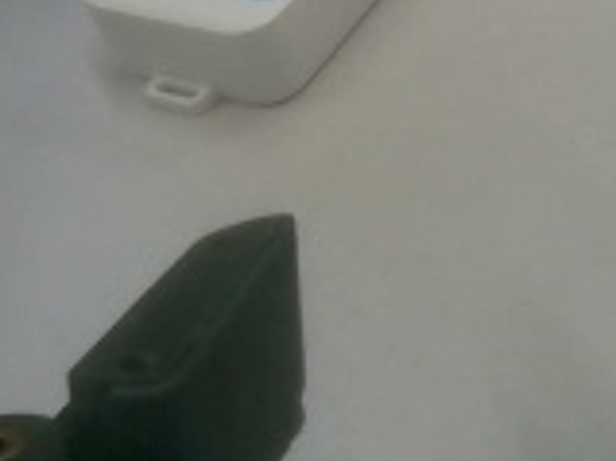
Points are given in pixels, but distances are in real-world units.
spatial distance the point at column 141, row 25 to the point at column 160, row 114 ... 2.7 cm.
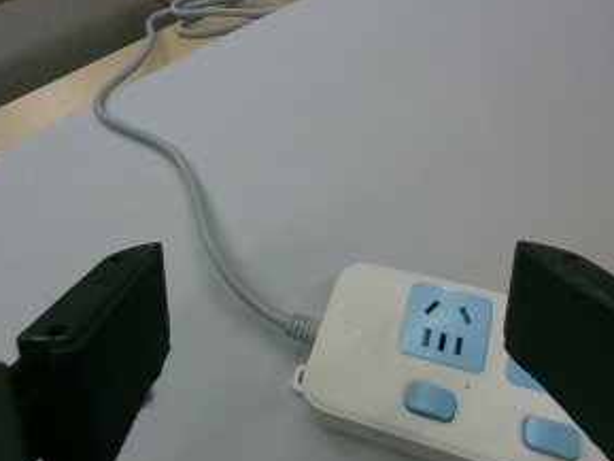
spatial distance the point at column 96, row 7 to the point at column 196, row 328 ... 207.4 cm.
